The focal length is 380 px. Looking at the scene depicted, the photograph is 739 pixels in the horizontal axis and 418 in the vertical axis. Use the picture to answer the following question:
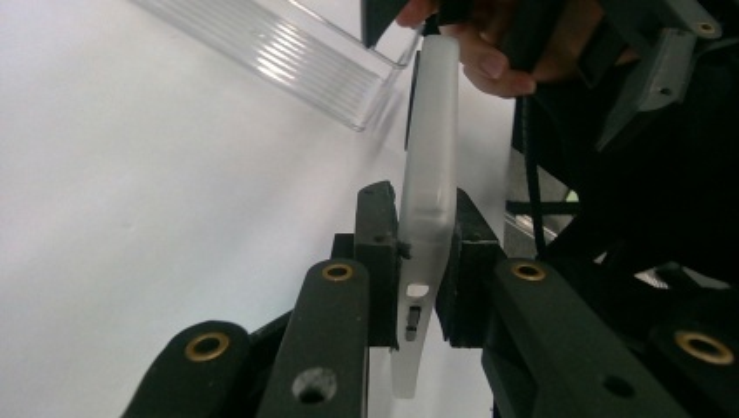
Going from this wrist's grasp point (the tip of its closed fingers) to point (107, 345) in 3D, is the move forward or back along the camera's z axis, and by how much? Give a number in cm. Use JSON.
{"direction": "forward", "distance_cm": 6.1}

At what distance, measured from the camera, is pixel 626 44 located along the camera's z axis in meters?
0.15

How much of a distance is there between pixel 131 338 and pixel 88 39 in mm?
213

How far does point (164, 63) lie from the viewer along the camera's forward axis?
27.8cm

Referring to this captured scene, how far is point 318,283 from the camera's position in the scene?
7.1 centimetres

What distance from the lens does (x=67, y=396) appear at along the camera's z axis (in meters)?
0.16

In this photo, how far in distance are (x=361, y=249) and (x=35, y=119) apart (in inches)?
9.53

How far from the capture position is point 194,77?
0.28 meters

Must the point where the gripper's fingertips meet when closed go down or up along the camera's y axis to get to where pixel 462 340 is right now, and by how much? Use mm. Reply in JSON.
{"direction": "down", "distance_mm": 22}

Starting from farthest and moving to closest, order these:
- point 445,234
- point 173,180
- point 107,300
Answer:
point 173,180, point 107,300, point 445,234

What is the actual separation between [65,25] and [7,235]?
16.4 centimetres

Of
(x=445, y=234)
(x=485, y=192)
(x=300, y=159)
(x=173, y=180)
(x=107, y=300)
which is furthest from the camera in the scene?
(x=485, y=192)

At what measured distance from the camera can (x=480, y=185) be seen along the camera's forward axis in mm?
368

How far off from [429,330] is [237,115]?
8.16 inches

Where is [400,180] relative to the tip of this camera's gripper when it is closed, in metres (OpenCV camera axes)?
(0.016, -0.032, 0.208)

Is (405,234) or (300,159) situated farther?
(300,159)

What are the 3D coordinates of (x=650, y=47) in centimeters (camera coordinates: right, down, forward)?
(10.0, -5.8, 13.4)

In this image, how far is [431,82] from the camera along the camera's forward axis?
98 mm

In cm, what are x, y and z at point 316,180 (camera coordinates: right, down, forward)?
(-4.0, -2.2, 28.1)

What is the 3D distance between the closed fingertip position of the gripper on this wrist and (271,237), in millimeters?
147

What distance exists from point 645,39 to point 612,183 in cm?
18.9

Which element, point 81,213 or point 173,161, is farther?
point 173,161

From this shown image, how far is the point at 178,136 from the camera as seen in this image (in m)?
0.25

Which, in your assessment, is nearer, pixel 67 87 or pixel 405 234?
pixel 405 234

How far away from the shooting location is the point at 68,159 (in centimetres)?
21.2

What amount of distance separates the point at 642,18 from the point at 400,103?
0.25 meters

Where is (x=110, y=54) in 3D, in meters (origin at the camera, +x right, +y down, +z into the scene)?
(-0.180, -0.108, 0.261)
